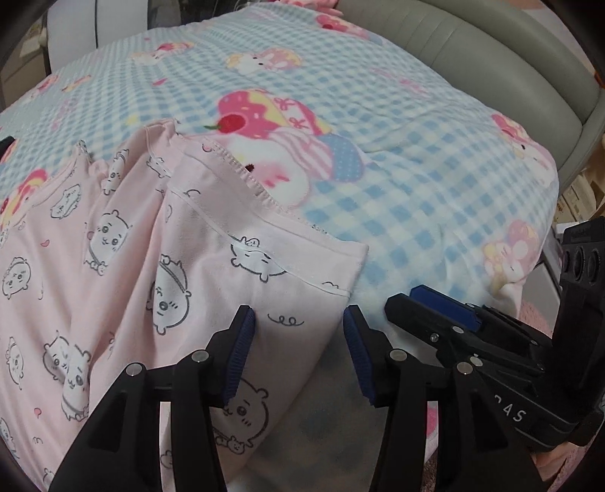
Q1. Camera-to-pale pink garment near (125, 265) range? Measure in centimetres.
A1. 11.8

Q2. Is point (311, 294) farther from the camera than point (405, 144), or is it the other way around?
A2. point (405, 144)

Q3. 45cm — is the blue-and-white checked blanket near (435, 170) closer than that to the camera? (Y/N)
A3. Y.

Q4. How distant is point (311, 294) from the blue-and-white checked blanket near (435, 170)? Measure in centimetres.
A4. 20.7

